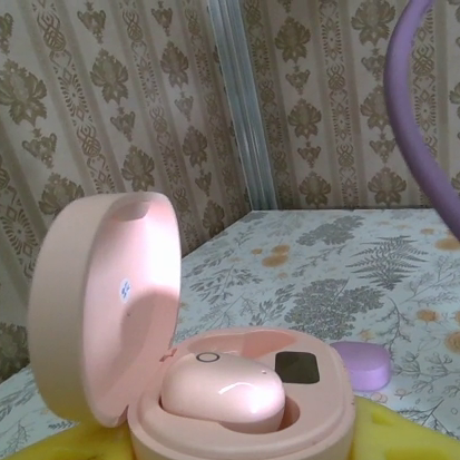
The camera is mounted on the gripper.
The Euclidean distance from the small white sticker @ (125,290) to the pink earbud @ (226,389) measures 3.3cm.
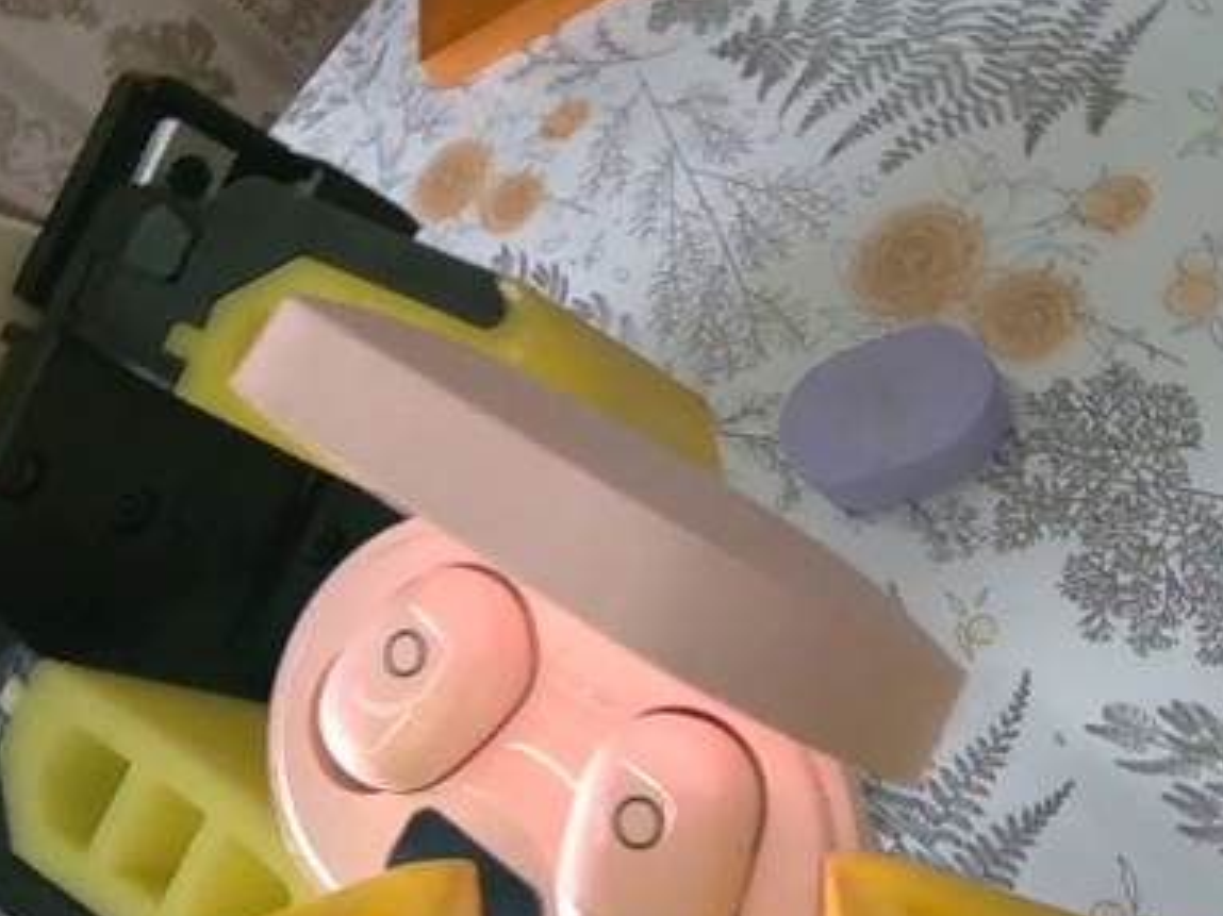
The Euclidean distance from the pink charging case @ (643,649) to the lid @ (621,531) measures 0.7cm.
